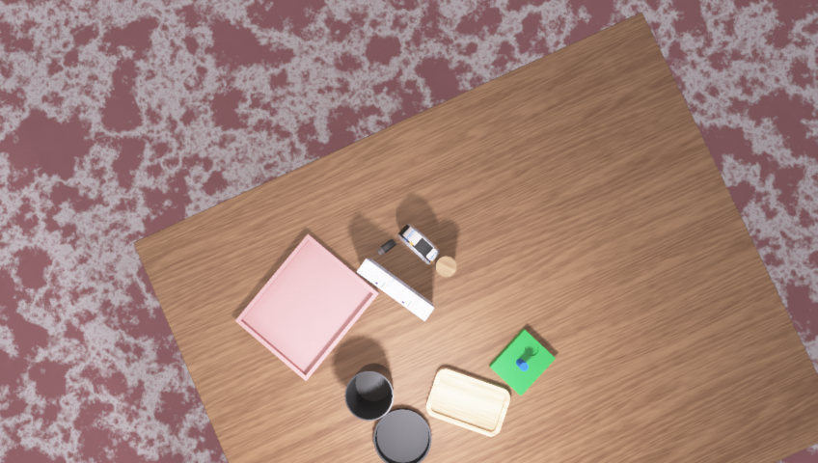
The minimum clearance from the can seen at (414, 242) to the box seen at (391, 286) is 57 millimeters.
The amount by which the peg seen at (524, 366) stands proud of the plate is 44 millimeters.
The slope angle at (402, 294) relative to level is 1°.
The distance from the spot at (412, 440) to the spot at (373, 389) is 126 millimeters.
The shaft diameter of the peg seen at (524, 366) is 16 millimeters.
